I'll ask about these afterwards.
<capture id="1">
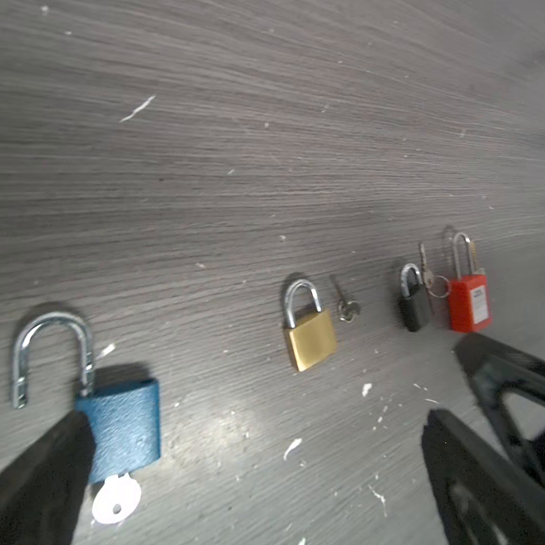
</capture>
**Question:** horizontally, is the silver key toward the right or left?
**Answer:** left

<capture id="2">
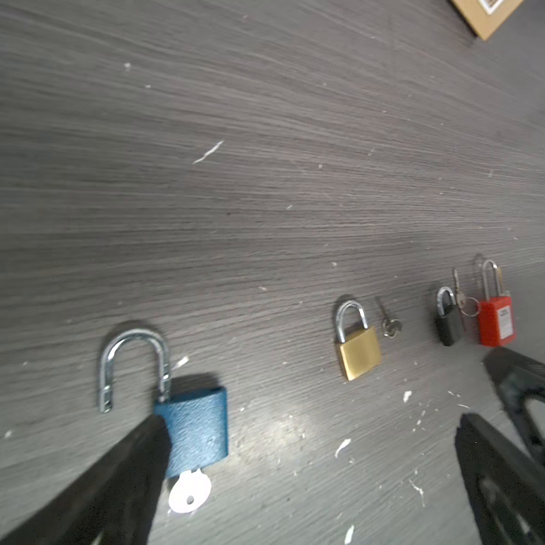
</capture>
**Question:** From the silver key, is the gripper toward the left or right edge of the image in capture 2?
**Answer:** right

